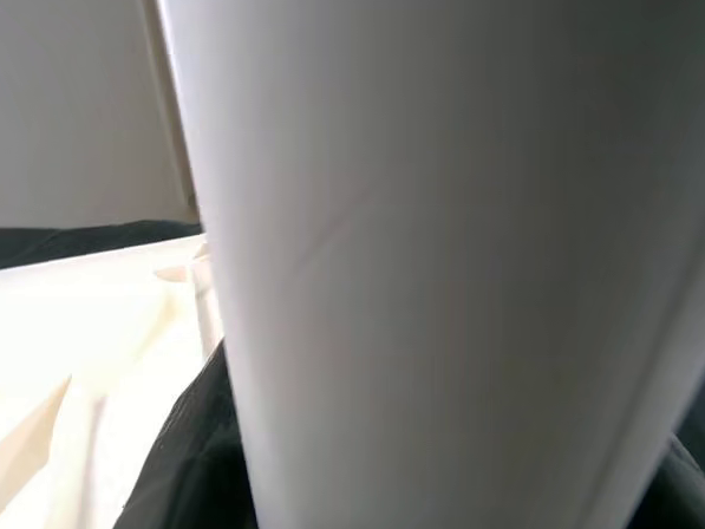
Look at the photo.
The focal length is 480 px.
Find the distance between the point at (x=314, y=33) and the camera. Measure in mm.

44 mm, roughly.

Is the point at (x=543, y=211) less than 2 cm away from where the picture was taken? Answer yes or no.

No

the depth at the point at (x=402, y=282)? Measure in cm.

Close to 5.0 cm.

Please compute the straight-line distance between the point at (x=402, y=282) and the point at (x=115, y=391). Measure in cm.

Somewhere around 23.9 cm.

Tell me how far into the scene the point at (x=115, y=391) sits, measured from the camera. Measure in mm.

The point at (x=115, y=391) sits about 243 mm away.

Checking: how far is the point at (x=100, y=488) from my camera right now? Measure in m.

Estimated at 0.195 m.

